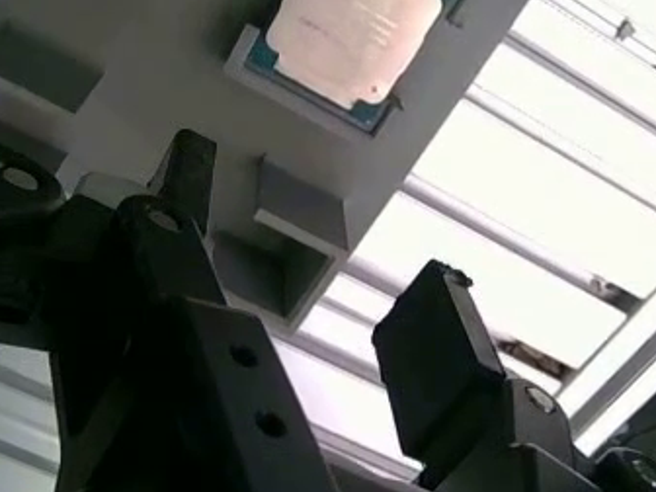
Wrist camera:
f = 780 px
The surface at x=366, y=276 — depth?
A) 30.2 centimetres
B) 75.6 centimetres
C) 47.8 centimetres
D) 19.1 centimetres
A
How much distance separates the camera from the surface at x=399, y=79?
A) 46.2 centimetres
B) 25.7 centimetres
B
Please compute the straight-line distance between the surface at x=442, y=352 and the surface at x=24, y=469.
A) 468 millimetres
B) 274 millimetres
B
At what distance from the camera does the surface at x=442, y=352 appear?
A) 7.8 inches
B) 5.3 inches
B
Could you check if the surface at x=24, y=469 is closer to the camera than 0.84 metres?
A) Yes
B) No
A
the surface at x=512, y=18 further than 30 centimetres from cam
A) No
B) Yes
A
